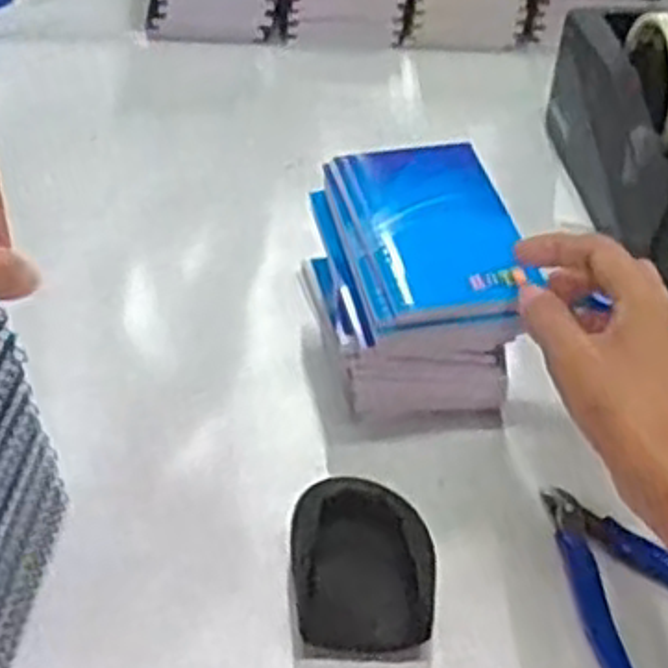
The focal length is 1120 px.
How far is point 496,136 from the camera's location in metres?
0.780

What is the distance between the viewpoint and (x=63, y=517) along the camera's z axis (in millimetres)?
538

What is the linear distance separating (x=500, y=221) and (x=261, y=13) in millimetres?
338

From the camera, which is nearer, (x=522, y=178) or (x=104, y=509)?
(x=104, y=509)

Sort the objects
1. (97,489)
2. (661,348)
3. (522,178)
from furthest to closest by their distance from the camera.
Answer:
(522,178) > (97,489) > (661,348)

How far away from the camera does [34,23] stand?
0.850 m

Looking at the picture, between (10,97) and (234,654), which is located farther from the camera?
(10,97)

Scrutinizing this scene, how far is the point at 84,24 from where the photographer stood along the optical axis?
85.2 centimetres

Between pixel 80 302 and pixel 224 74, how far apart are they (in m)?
0.253

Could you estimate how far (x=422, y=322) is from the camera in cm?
56.0

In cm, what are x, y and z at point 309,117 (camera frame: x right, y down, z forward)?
(-1.7, -15.2, 80.1)

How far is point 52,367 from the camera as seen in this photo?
2.025ft

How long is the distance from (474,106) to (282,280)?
22.5 cm

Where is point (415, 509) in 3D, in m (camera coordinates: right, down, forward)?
(0.039, 0.085, 0.536)

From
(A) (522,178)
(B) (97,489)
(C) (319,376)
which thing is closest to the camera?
(B) (97,489)

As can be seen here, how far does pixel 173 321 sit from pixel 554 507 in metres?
0.243

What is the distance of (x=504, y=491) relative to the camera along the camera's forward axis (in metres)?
0.559

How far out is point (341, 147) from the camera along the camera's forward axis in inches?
30.81

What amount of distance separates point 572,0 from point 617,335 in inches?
17.66

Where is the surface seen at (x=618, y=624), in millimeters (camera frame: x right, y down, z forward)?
(132, 135, 511)

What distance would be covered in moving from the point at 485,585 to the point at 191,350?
0.716 feet

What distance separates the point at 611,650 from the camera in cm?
49.7
